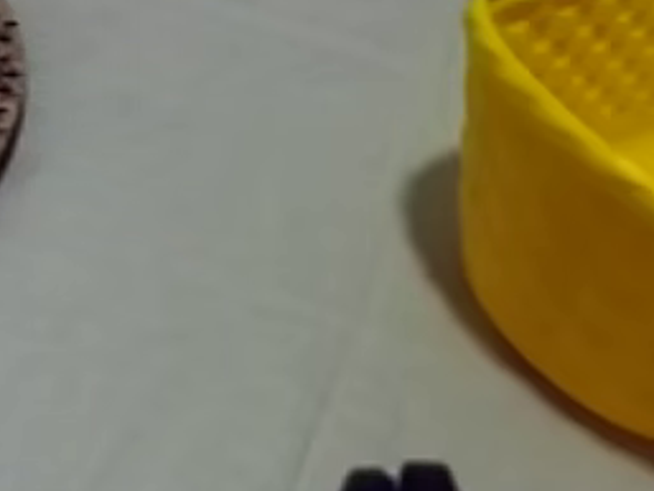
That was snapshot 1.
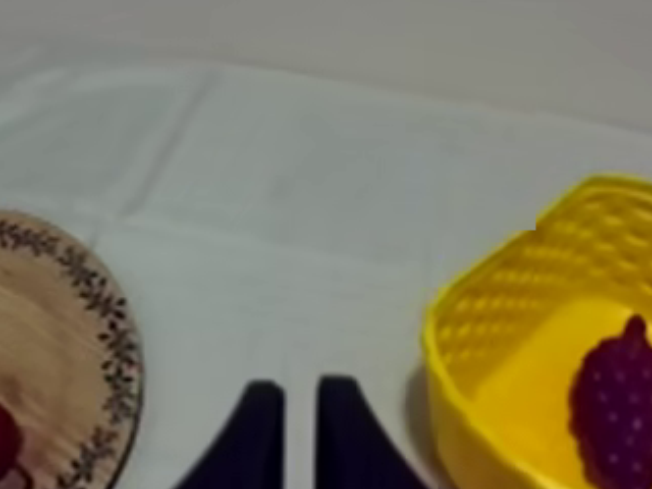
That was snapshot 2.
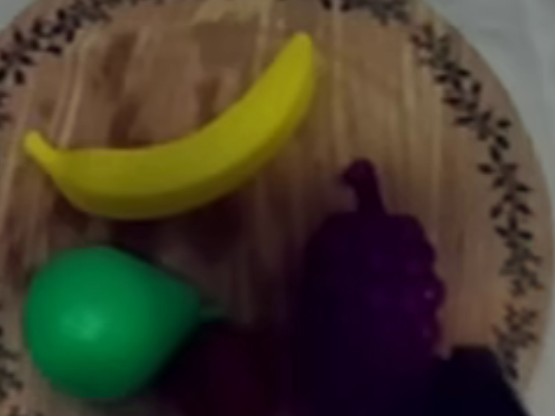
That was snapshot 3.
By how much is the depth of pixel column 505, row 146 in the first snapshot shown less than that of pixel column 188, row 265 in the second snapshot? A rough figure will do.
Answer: 0.24 metres
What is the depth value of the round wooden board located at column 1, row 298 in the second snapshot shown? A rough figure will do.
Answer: 0.51 metres
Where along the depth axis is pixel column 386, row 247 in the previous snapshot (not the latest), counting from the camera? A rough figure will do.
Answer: 0.56 metres
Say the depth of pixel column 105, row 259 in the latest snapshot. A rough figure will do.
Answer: 0.37 metres
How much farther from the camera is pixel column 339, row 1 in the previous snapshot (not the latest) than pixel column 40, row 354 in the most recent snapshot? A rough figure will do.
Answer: 0.27 metres
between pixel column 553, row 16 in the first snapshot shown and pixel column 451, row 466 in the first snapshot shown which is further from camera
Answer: Pixel column 553, row 16 in the first snapshot shown
